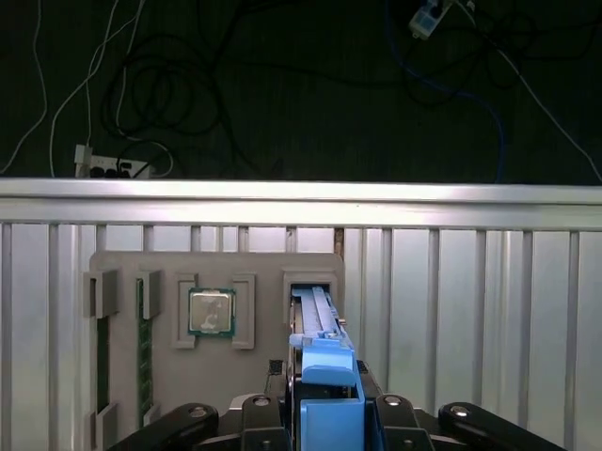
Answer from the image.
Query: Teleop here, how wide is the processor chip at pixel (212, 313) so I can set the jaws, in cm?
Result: Approximately 3.5 centimetres.
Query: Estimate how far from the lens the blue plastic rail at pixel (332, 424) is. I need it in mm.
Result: 113 millimetres.
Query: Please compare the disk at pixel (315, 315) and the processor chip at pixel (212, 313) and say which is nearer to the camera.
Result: The nearer one is the disk.
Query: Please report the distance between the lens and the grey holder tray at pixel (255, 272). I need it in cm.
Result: Roughly 30.2 centimetres.
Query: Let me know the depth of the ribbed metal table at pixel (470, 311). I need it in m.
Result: The camera is 0.313 metres from the ribbed metal table at pixel (470, 311).
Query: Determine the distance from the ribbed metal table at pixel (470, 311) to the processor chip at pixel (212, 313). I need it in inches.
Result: Estimated: 8.4 inches.
